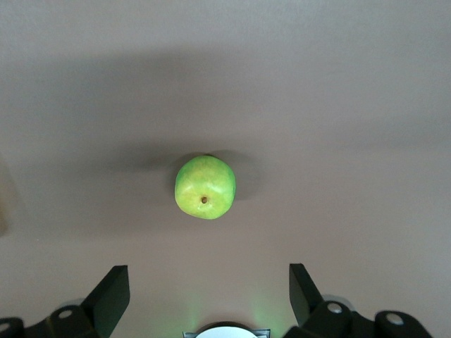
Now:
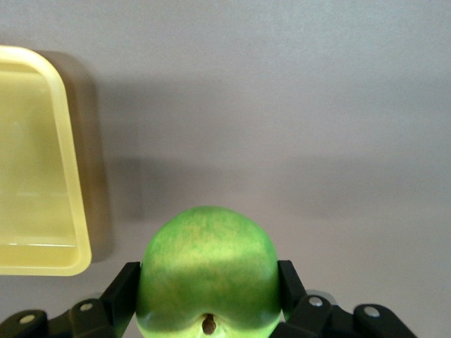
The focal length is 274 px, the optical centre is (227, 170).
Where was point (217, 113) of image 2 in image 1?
[49, 108]
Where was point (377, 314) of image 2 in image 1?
on the gripper
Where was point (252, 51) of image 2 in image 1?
[60, 53]
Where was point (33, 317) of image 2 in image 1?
on the gripper
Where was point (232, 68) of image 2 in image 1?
[48, 69]
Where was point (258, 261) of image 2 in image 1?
moved
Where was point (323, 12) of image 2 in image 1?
[109, 14]
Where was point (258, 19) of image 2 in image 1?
[55, 25]
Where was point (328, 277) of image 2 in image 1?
[194, 241]
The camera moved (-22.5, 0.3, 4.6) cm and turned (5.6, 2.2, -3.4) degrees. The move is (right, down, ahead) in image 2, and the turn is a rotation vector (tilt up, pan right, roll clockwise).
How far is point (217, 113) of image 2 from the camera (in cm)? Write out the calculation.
Same point in image 1: (49, 108)
Lens distortion: small
Without the rotation = (49, 108) rotated by (-5.6, -2.2, 3.4) degrees = (41, 124)
Disparity in x = 41 − 217 = -176 px
Pixels from centre = 41 − 227 = -186 px
Depth = (focal length × move right − pixels from centre × move ahead) / disparity = (274 × (-22.5) − (-186) × 4.6) / (-176) = (-6165 − (-855.6)) / (-176) = -5309.4 / (-176) = 30.2 cm
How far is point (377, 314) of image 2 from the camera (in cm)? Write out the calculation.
Same point in image 1: it moves with the camera, so can't triangulate
Depth ≈ 9.7 cm
